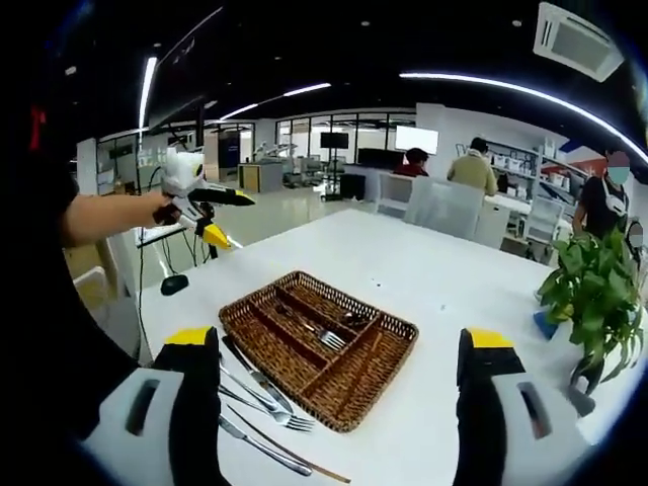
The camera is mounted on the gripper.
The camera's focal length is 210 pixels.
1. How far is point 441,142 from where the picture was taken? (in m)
4.672 meters.
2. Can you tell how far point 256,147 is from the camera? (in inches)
239.6 inches.
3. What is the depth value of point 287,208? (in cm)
422.2 centimeters.
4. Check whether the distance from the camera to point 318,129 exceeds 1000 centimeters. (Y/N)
N.
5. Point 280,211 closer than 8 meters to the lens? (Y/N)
Y.
